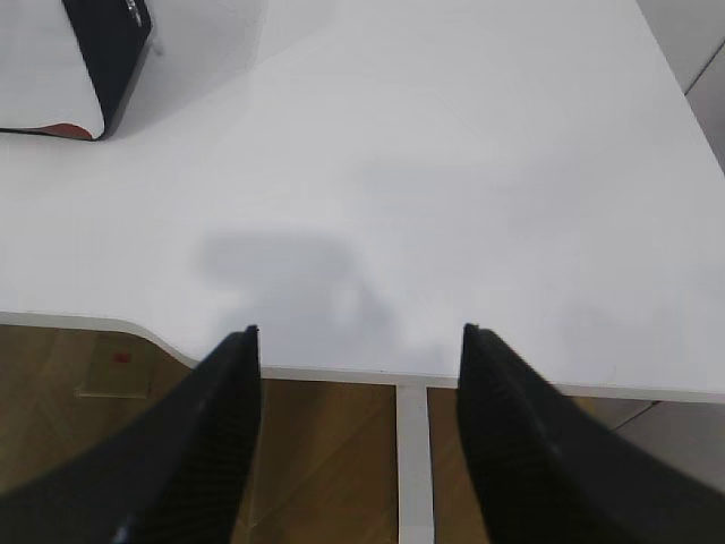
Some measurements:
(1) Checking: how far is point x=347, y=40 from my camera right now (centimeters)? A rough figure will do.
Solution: 51
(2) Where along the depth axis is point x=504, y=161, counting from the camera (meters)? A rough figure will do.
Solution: 0.45
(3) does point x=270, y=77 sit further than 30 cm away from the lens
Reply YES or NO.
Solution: YES
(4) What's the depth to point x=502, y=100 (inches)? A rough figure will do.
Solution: 19
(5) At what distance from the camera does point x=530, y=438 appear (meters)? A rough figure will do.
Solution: 0.08
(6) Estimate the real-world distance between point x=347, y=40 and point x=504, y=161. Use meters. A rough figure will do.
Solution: 0.19
